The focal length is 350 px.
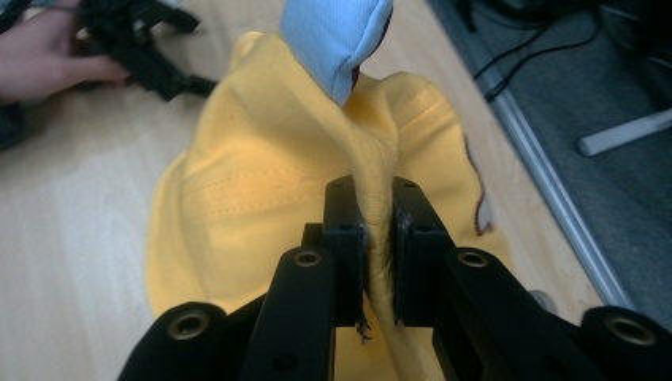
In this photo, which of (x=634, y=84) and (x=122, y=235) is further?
(x=634, y=84)

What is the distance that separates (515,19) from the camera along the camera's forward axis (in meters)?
1.38

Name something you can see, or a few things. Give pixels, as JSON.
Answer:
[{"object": "yellow cloth", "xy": [262, 197]}]

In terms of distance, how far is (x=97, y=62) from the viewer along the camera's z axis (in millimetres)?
323

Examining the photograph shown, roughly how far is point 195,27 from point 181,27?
1.7cm

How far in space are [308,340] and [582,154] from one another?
4.883 feet

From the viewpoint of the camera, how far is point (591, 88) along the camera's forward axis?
1340 millimetres

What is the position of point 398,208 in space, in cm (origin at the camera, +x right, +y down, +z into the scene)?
(1.6, 0.5, 9.0)

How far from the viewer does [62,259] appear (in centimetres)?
32.5

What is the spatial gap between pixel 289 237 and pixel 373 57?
1.252 ft

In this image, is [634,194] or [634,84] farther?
[634,84]

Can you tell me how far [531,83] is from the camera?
1.29m

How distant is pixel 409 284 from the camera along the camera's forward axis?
81mm

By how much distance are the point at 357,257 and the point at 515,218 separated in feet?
1.34

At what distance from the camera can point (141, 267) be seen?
336 millimetres

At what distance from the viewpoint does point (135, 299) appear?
0.33 meters

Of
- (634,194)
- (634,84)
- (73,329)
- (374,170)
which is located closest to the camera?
(374,170)

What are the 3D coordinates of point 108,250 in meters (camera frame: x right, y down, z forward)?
(-0.222, 0.059, 0.335)
